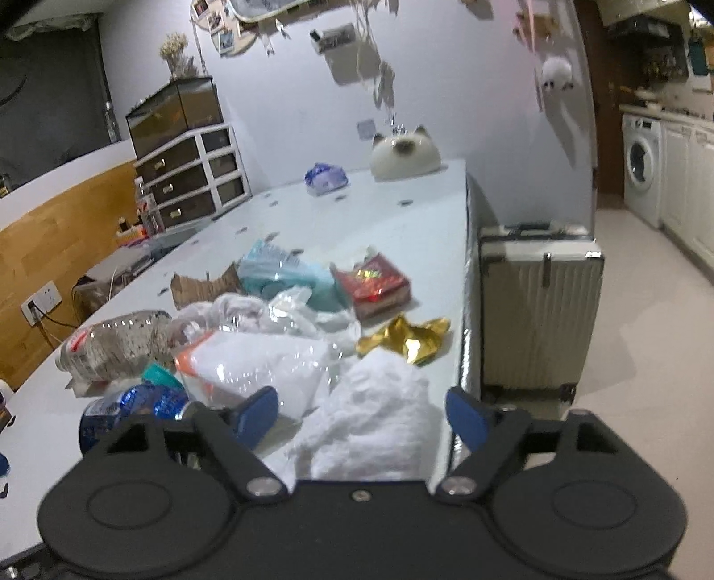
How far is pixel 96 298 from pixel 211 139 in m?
0.656

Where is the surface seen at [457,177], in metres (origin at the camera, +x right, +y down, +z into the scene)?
(0.204, -0.291, 0.671)

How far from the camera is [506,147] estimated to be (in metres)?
0.806

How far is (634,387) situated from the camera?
88.8cm

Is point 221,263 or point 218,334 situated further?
point 221,263

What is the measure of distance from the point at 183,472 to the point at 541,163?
103.0cm

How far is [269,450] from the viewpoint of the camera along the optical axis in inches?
7.68

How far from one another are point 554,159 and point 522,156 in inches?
3.89

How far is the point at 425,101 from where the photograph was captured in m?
0.799

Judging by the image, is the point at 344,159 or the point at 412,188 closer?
the point at 412,188

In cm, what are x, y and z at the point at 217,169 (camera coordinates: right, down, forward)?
(-48.1, -46.0, 94.5)

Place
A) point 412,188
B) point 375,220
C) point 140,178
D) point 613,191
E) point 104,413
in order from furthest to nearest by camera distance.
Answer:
point 613,191
point 140,178
point 412,188
point 375,220
point 104,413

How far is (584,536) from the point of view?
0.035m

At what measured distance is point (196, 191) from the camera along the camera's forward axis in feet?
2.991

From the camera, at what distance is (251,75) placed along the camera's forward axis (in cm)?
85.6

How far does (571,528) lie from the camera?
38 mm

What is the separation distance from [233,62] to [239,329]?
1087 millimetres

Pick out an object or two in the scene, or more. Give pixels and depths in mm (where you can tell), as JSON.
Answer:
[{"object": "gold foil wrapper", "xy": [406, 338], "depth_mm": 241}, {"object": "white crumpled tissue", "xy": [379, 420], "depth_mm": 158}, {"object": "crinkled clear plastic bag", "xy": [263, 366]}, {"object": "pale bench", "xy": [402, 232], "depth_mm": 464}, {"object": "red packet", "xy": [375, 286], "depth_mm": 297}]
